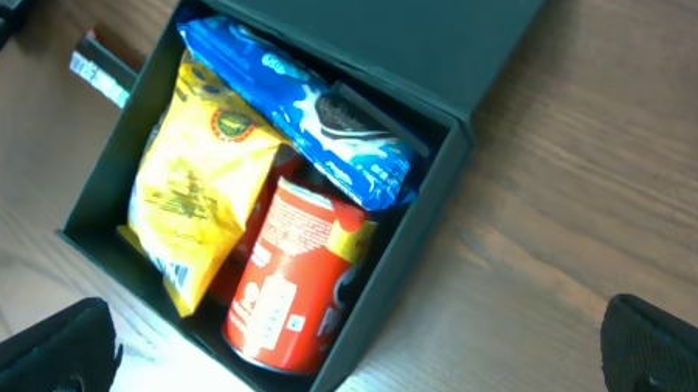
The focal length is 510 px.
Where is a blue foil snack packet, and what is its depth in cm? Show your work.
Location: (343, 140)
Opposite edges: (280, 129), (322, 79)
Apparent size = sqrt((322 - 280)^2 + (129 - 79)^2) = 65 px
True size: about 3.7 cm
Distance from the camera = focal length * true size / apparent size = 510 * 3.7 / 65 = 29.0 cm
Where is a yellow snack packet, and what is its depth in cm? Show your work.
Location: (208, 158)
Opposite edges: (141, 162), (248, 214)
Apparent size = sqrt((248 - 141)^2 + (214 - 162)^2) = 119 px
True size: about 7.2 cm
Distance from the camera = focal length * true size / apparent size = 510 * 7.2 / 119 = 30.9 cm
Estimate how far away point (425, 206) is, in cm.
27.8
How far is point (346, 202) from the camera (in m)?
0.285
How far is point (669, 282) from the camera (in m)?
0.286
